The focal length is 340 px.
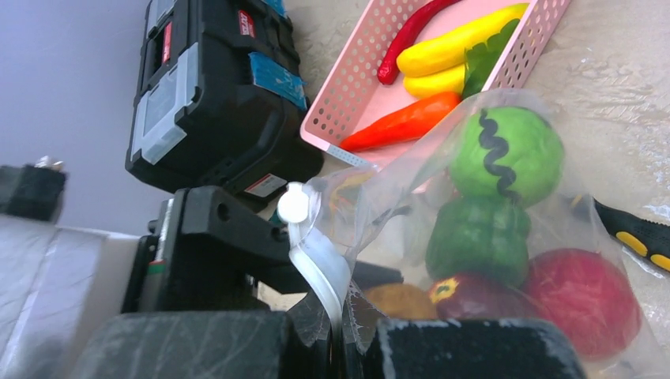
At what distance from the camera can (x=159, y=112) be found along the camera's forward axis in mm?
418

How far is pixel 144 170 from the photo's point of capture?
1.398ft

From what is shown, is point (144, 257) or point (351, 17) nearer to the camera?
point (144, 257)

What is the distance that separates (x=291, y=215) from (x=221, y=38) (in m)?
0.40

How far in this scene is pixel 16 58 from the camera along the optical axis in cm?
53.5

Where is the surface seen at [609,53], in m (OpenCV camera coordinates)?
(0.262, -0.137, 0.331)

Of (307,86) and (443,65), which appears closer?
(443,65)

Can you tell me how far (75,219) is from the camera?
25.82 inches

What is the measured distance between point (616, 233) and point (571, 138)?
0.332 feet

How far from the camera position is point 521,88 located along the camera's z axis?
0.36 meters

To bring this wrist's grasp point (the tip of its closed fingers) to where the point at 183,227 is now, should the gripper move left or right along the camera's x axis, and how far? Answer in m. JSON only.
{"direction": "left", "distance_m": 0.058}

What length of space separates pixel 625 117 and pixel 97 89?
774 mm

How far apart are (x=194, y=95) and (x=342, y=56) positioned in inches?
7.51

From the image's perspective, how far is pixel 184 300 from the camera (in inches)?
5.10

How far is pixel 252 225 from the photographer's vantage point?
153 mm

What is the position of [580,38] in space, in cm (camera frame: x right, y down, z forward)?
(24.8, -16.2, 35.2)

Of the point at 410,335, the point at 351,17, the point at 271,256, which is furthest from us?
the point at 351,17

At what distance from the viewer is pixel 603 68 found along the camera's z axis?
330 millimetres

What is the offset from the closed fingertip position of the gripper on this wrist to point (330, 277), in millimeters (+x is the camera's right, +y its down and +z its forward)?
(-1, -10, -38)

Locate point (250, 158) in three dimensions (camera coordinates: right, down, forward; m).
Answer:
(-0.115, -0.045, 0.437)

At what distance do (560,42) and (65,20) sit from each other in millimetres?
727

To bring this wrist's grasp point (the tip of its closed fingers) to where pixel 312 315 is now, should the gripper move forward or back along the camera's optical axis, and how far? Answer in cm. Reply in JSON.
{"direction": "back", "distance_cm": 5.5}

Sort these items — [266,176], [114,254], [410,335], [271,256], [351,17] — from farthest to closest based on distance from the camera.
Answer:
[351,17] → [266,176] → [271,256] → [114,254] → [410,335]

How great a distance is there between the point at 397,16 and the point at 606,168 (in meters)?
0.32

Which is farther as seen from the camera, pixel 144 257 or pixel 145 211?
pixel 145 211

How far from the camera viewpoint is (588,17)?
13.88 inches

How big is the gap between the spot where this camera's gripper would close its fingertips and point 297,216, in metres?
0.04
